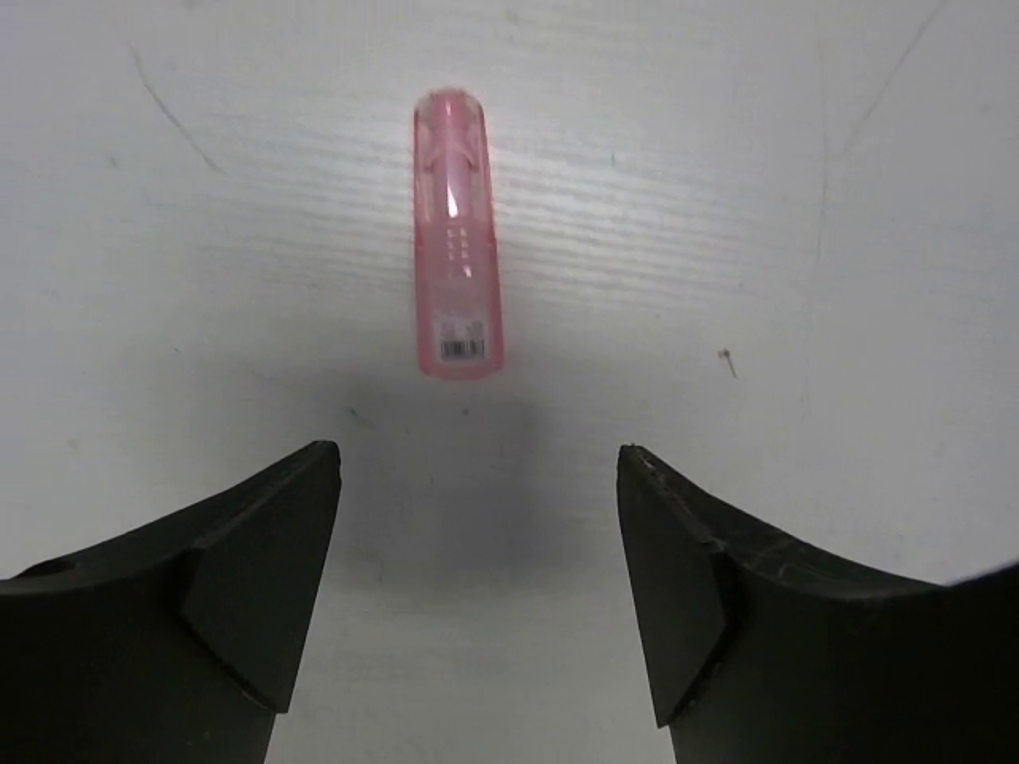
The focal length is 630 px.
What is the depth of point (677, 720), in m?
0.099
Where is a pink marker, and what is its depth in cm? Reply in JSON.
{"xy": [454, 226], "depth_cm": 19.3}
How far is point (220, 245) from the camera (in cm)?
19.6
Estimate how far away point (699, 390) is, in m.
0.212
